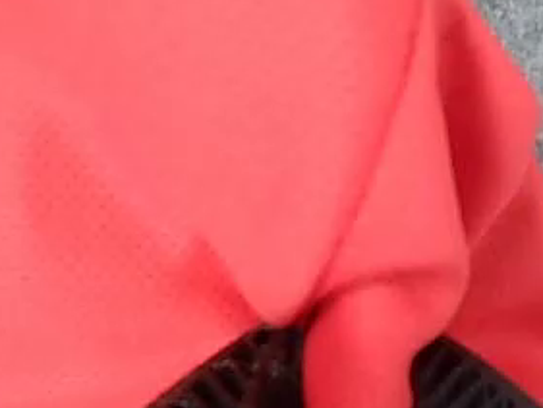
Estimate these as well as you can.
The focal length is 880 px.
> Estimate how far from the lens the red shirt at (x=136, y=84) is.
0.133 meters, roughly.
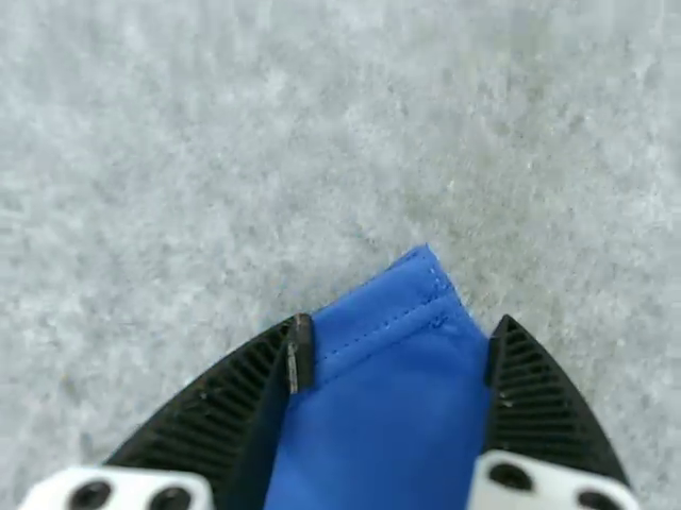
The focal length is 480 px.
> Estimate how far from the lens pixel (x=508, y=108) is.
0.122 meters, roughly.
